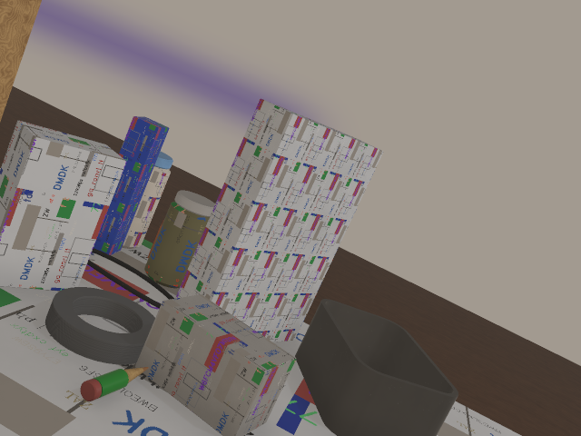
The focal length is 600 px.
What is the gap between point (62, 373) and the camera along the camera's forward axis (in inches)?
21.58

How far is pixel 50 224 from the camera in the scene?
2.146 feet

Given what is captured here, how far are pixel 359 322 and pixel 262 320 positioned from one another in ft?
0.47

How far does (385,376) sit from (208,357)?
194 millimetres

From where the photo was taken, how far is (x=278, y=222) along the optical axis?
0.71 metres

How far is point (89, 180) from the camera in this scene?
66.0 centimetres

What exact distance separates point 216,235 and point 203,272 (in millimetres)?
45

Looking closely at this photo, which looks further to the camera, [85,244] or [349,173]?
[349,173]

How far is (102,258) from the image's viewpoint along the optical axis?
2.762 feet

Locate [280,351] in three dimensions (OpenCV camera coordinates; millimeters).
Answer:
(-9, 133, 600)

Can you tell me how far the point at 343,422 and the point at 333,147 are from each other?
12.31 inches

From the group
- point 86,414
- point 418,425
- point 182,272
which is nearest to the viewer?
point 86,414

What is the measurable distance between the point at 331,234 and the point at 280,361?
0.861 feet

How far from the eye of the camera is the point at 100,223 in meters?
0.69

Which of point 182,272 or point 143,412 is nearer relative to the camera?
point 143,412

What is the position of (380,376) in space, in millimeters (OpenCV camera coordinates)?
(96, 167, 639)

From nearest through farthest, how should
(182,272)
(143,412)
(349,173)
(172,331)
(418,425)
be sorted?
(143,412)
(172,331)
(418,425)
(349,173)
(182,272)

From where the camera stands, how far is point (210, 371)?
57.0cm

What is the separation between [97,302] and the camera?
2.205ft

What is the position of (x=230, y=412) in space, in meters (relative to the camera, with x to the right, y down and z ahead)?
(-0.056, 0.180, 0.560)

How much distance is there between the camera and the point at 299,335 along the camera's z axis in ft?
2.90

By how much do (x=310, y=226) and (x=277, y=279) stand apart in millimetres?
78

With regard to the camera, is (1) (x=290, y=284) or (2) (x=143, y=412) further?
(1) (x=290, y=284)
